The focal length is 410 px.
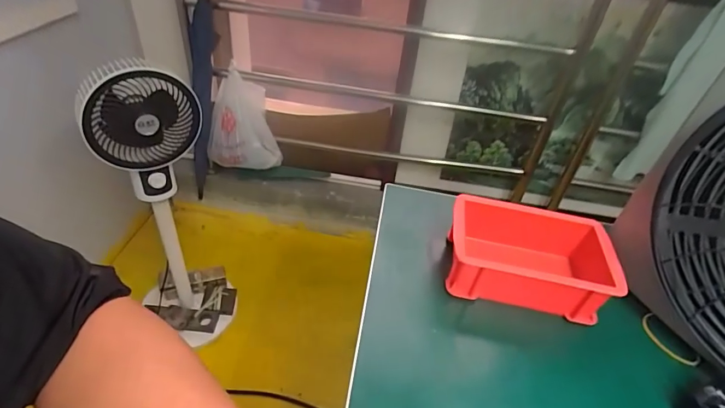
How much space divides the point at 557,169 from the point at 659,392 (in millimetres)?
1193

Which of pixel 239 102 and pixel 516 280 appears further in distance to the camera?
pixel 239 102

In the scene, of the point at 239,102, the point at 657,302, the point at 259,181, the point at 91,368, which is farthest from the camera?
the point at 259,181

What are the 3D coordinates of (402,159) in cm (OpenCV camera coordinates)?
(13.8, -15.5, 143.3)

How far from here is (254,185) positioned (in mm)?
1563

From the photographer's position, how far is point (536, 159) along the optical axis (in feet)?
4.443

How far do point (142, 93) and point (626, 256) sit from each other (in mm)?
882

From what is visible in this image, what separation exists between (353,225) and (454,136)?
511 millimetres

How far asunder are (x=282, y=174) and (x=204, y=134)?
1.025 feet

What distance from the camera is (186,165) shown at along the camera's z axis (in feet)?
5.415

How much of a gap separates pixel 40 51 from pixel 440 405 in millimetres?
1593

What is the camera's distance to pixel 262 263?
156.2 centimetres

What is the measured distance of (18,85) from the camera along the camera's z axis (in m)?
1.397

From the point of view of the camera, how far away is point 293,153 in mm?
1533

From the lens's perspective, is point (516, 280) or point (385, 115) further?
point (385, 115)

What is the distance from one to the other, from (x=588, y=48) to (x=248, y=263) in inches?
52.08

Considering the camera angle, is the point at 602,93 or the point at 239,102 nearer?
the point at 602,93

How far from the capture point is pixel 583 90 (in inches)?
48.93

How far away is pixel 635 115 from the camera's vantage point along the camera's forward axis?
50.75 inches

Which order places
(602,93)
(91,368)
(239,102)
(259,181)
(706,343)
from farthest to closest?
(259,181), (239,102), (602,93), (706,343), (91,368)

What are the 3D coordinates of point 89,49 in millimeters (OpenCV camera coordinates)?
(-864, -490, 1307)

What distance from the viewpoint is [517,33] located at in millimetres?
1150

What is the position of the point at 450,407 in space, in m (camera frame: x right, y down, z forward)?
(0.086, 0.197, 0.401)
